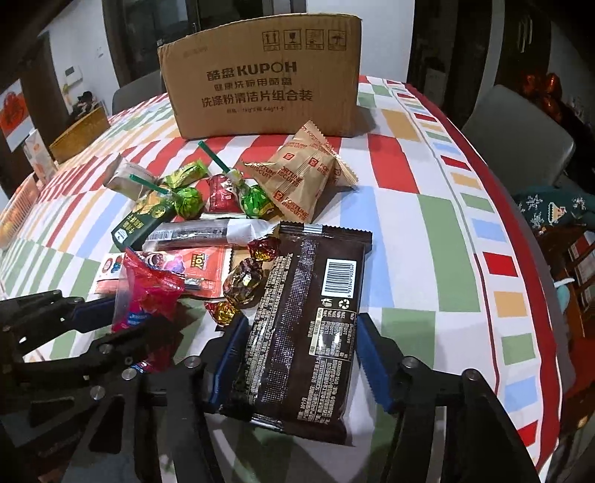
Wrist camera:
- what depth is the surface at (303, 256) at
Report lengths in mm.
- about 132 mm
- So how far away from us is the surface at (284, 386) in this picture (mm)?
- about 93 mm
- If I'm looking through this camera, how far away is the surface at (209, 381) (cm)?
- about 6.5 cm
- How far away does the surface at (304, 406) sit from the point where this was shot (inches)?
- about 3.5 in
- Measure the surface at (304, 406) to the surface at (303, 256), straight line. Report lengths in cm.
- about 8.1 cm
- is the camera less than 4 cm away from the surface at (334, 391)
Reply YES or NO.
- NO
